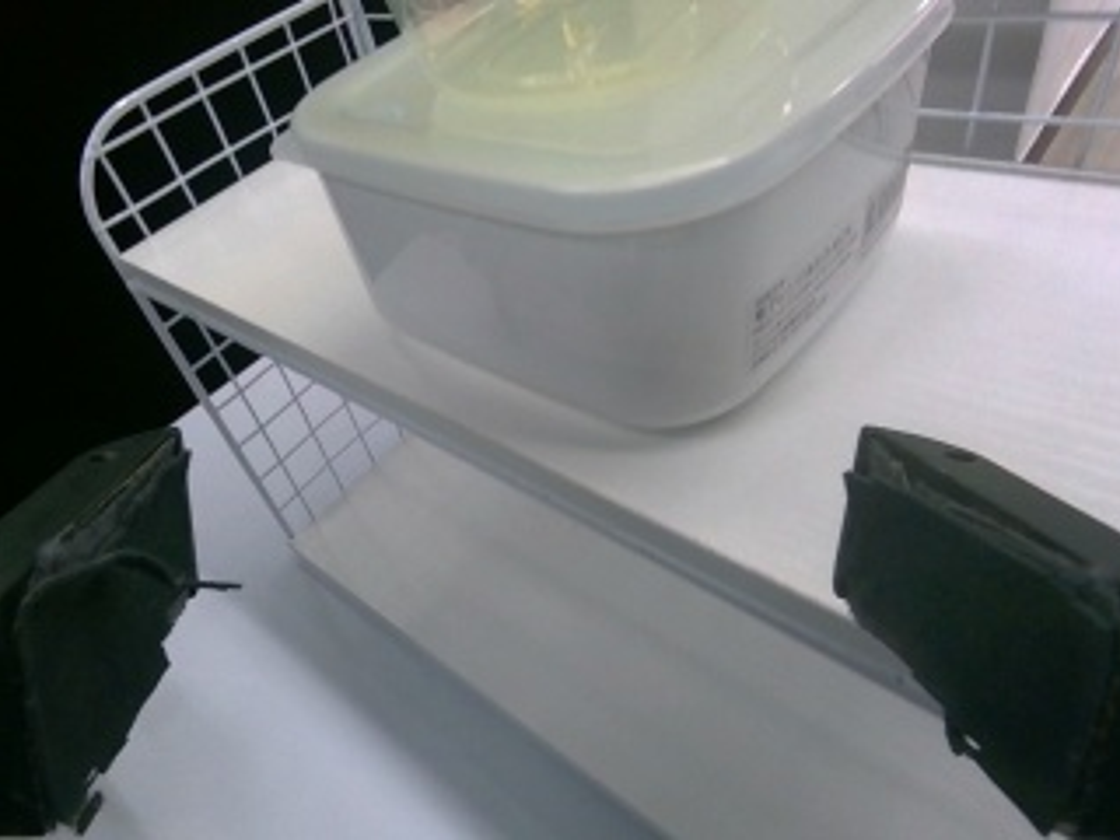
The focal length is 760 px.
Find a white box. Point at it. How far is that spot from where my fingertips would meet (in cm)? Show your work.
Where the fingertips would meet: pixel (510, 463), depth ≈ 11.2 cm
White box: pixel (638, 229), depth ≈ 12.3 cm
Ahead = object depth - fingertip depth = 12.3 - 11.2 = 1.1 cm
Right of the fingertips ≈ 2.2 cm
Down from the fingertips ≈ -3.7 cm
Straight-line distance = sqrt(ahead^2 + right^2 + down^2) = sqrt(1.1^2 + 2.2^2 + (-3.7)^2) = 4.4 cm
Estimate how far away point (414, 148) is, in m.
0.152
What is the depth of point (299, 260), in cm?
26.8
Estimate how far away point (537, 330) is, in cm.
16.0
